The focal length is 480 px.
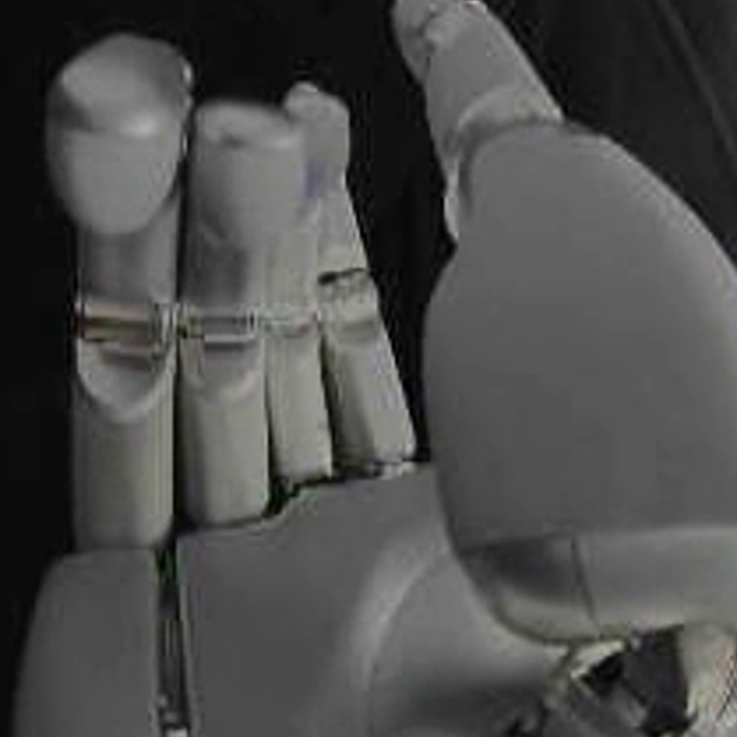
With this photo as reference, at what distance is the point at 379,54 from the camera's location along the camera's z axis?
57.5cm

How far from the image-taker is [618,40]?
0.77m

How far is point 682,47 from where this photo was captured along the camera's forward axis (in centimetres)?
85.6

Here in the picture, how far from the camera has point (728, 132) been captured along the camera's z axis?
97.5cm

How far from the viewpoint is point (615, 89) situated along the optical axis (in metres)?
0.78
